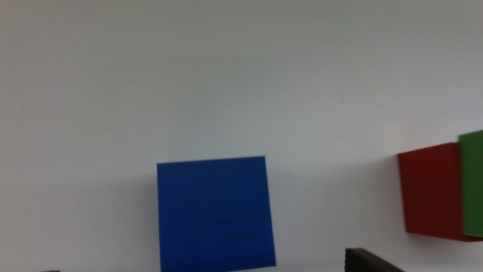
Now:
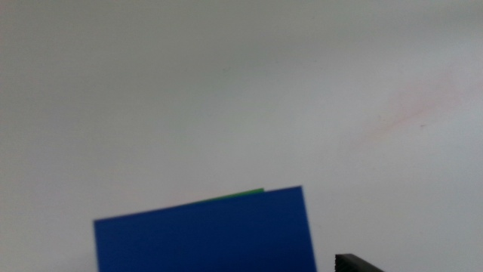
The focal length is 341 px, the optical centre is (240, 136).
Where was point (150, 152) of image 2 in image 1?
[385, 90]
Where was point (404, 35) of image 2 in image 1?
out of view
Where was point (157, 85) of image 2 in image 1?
[405, 23]
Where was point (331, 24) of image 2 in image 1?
out of view
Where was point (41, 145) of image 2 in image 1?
[268, 56]
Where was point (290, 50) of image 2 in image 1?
out of view
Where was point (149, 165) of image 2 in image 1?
[381, 103]
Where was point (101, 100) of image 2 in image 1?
[342, 23]
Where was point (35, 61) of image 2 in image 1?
out of view
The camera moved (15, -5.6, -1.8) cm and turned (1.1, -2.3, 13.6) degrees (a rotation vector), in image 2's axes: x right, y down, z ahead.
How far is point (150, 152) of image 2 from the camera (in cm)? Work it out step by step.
Match in image 1: (385, 90)
Lens distortion: small
Corrected for the turn = (385, 90) rotated by (-1.1, 2.3, -13.6) degrees = (386, 61)
Parallax in x = 386 − 150 = 236 px
Pixels from centre = 386 − 240 = 146 px
Depth = (focal length × move right − pixels from centre × move ahead) ÷ parallax = (341 × 15 − 146 × (-1.8)) ÷ 236 = (5115 − (-262.8)) ÷ 236 = 5377.8 ÷ 236 = 22.8 cm
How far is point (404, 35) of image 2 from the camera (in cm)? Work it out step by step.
Match in image 1: out of view, so can't triangulate
Estimated depth ≈ 22.4 cm
